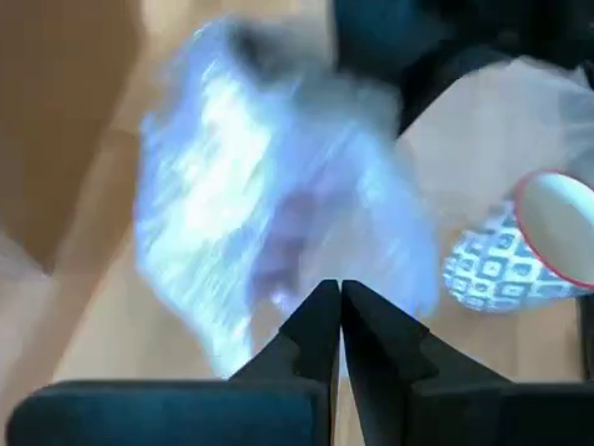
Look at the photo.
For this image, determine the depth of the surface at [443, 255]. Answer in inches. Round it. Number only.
13
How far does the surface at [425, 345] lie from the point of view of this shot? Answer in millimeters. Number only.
68
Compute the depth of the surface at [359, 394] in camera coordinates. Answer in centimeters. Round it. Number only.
9
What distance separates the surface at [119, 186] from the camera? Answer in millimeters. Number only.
297
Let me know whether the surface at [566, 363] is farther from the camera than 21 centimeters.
Yep
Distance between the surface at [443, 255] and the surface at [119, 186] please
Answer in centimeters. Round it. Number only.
26
